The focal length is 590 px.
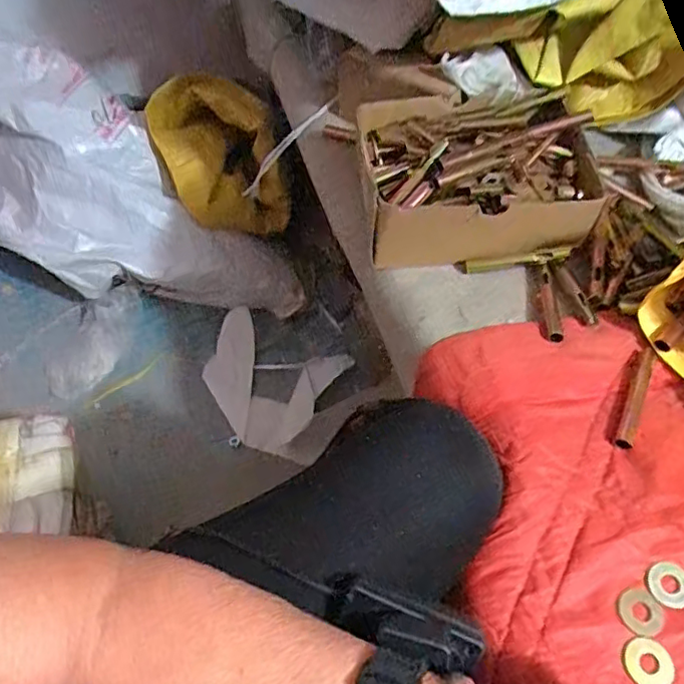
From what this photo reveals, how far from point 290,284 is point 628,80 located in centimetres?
62.9

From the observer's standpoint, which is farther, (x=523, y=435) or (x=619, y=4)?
(x=619, y=4)

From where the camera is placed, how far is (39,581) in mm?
257

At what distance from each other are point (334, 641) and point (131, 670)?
0.089 meters

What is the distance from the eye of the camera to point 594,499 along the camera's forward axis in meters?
0.371

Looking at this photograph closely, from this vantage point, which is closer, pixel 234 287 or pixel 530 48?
pixel 530 48

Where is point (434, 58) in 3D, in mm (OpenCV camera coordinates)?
(94, -287, 602)

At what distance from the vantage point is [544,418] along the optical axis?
0.403 m

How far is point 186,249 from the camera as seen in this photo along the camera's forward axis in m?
0.973

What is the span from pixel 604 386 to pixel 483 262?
0.488 feet

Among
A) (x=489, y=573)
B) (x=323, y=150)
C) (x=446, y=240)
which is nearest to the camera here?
(x=489, y=573)

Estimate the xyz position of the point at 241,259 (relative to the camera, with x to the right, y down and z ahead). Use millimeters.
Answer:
(-174, -143, 1027)

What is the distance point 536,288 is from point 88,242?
2.350 feet

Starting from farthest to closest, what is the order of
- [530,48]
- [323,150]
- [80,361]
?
[80,361], [323,150], [530,48]

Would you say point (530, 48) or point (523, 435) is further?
point (530, 48)

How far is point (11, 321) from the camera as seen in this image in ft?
3.333

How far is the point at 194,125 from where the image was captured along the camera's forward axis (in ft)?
3.174

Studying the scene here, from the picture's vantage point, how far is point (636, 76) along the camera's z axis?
0.585 meters

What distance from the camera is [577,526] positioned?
1.176 ft

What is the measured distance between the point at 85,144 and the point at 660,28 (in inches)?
31.67

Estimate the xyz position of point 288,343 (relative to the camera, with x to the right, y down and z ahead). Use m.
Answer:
(-0.090, 0.003, 0.994)

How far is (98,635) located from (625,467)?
0.320 m

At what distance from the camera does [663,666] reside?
317 millimetres
